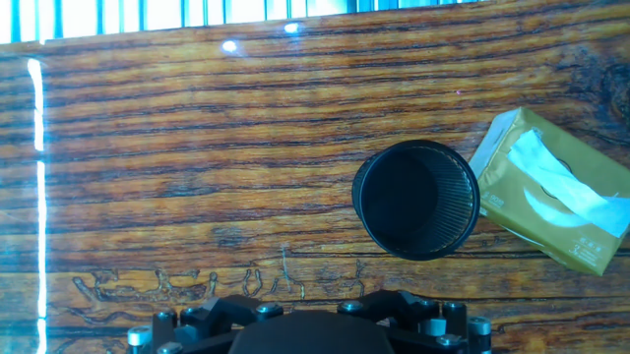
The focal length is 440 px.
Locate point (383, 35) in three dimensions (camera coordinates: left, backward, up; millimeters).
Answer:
(-63, -428, 132)

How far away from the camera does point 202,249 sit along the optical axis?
0.425m

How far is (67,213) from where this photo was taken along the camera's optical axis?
0.422 meters

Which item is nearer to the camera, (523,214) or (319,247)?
(523,214)

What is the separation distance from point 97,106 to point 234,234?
17.7 centimetres

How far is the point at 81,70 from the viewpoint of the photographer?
423 mm

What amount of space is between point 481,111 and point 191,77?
11.04 inches

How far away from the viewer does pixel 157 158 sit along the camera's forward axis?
16.70 inches

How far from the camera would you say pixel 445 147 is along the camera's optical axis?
0.331 metres

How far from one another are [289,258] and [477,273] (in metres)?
0.182

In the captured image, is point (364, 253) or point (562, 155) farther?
point (364, 253)

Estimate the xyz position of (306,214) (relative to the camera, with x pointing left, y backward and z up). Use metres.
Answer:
(0.011, -0.427, -0.040)

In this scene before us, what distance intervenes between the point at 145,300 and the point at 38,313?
0.101 m

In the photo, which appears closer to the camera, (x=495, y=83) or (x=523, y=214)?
(x=523, y=214)

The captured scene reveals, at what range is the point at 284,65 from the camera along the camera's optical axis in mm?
427

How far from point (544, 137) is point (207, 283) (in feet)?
1.082

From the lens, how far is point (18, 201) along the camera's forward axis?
1.382 feet

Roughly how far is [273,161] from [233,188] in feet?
0.149

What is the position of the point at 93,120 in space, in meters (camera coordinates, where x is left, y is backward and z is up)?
(0.213, -0.423, 0.050)

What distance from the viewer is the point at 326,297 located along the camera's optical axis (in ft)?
1.402

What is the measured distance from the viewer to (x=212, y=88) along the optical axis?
0.425m
